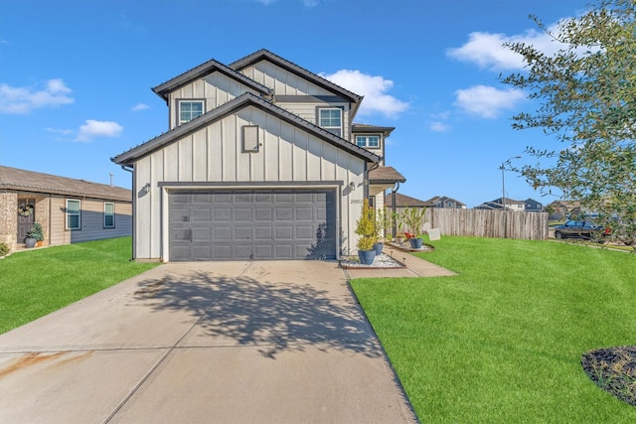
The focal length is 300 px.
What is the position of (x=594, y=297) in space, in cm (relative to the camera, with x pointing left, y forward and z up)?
(-569, 621, -176)

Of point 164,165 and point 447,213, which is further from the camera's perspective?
point 447,213

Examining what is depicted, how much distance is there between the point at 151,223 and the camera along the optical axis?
10109 millimetres

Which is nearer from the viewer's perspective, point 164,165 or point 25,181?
point 164,165

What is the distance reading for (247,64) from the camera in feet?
44.9

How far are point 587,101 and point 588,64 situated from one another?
1.23 ft

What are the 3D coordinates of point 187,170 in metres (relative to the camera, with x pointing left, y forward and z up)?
(4.40, 10.16, 1.41)

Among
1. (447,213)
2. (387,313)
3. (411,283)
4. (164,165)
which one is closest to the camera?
(387,313)

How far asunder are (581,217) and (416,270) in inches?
224

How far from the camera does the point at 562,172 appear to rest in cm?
329

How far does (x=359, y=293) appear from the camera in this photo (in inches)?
251

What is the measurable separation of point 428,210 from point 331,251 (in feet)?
44.8

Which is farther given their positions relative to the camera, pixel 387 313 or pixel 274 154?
pixel 274 154

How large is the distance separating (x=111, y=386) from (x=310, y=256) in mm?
7392

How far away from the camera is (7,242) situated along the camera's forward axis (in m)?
13.0

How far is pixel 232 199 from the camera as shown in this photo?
10367 mm

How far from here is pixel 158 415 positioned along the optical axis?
2762 mm

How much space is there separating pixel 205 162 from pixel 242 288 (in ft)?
16.8

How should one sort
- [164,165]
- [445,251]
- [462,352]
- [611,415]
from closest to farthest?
[611,415] < [462,352] < [164,165] < [445,251]

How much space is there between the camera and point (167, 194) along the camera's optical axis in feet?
33.6

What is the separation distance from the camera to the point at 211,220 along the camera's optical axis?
10375mm

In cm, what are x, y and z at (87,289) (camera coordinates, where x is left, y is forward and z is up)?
(536, 703, -181)

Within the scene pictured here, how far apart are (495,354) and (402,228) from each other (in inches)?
644
